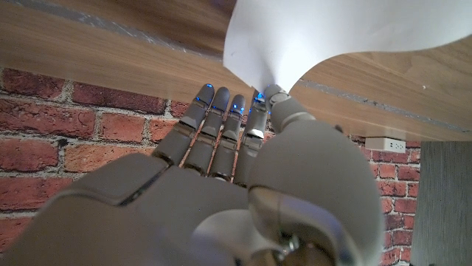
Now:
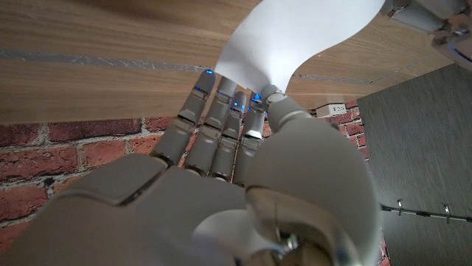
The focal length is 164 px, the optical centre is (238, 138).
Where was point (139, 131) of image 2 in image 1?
[162, 113]
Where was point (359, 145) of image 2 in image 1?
[408, 194]
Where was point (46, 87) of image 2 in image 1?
[59, 45]
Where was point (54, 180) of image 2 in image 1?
[67, 142]
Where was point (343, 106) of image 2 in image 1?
[403, 143]
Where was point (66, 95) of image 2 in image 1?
[84, 59]
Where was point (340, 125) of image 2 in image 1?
[389, 164]
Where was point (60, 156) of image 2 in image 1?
[78, 119]
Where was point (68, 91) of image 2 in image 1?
[85, 55]
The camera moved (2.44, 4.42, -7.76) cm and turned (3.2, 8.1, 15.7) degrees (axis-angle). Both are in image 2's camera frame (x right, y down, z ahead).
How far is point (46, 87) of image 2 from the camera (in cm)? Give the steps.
Same point in image 1: (59, 45)
Lens distortion: small, but non-square pixels can throw off triangulation
Depth by eye ≈ 25.3 cm
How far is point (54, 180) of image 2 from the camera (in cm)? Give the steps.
Same point in image 1: (67, 142)
Lens distortion: small
Without the rotation = (67, 142) rotated by (-3.2, -8.1, -15.7) degrees = (18, 212)
Disparity in x = 18 − 54 = -36 px
Pixels from centre = 18 − 238 = -220 px
Depth = (focal length × move right − pixels from centre × move ahead) ÷ disparity = (164 × 2.44 − (-220) × (-7.76)) ÷ (-36) = (400.16 − 1707.2) ÷ (-36) = -1307.04 ÷ (-36) = 36.3 cm
